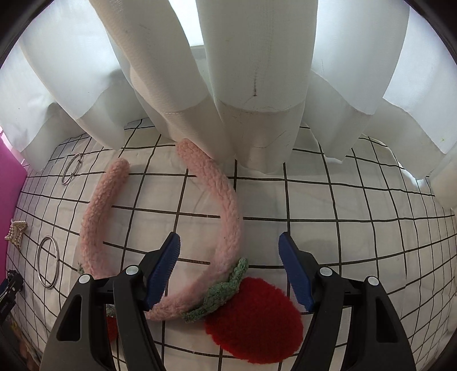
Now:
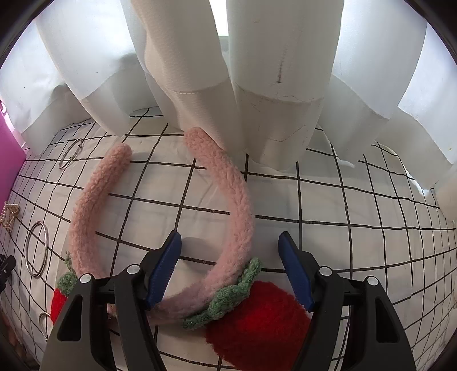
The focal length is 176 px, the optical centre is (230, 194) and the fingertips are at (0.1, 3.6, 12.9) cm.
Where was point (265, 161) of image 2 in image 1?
[252, 166]
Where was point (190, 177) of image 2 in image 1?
[184, 185]
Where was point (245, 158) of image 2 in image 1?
[234, 163]
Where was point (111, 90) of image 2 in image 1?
[104, 106]
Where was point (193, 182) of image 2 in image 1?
[187, 189]
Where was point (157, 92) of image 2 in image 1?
[147, 107]
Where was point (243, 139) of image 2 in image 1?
[230, 146]
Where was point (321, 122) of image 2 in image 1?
[307, 121]
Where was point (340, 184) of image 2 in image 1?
[327, 181]
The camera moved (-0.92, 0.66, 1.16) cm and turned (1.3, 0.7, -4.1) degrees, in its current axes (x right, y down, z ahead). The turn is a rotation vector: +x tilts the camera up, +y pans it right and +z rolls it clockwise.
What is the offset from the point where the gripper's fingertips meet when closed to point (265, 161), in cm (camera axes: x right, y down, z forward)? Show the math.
In image 1: (252, 166)
Lens distortion: too large to triangulate
Depth by eye ≈ 14.1 cm
Right of the camera = (x - centre x) · depth / focal length = (265 - 230) · 14.1 / 176 = 2.8 cm
Down from the camera = (y - centre y) · depth / focal length = (161 - 194) · 14.1 / 176 = -2.6 cm
Offset = (right, down, depth) - fingertips = (2.8, -2.6, 14.1) - (0.1, 3.6, 12.9) = (2.7, -6.2, 1.2) cm
If I closed now, would that point be between the fingertips? no
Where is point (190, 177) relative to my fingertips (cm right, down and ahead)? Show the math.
In image 1: (184, 185)
Lens distortion: small
Corrected for the turn = (184, 185) rotated by (-1.3, -0.7, 4.1) degrees = (182, 186)
Disparity in y = 186 - 177 = 9 px, too small to triangulate
Depth by eye ≈ 13.9 cm
Right of the camera = (x - centre x) · depth / focal length = (190 - 230) · 13.9 / 176 = -3.2 cm
Down from the camera = (y - centre y) · depth / focal length = (177 - 194) · 13.9 / 176 = -1.3 cm
Offset = (right, down, depth) - fingertips = (-3.2, -1.3, 13.9) - (0.1, 3.6, 12.9) = (-3.3, -4.9, 1.0) cm
If I closed now, would that point be between the fingertips? no
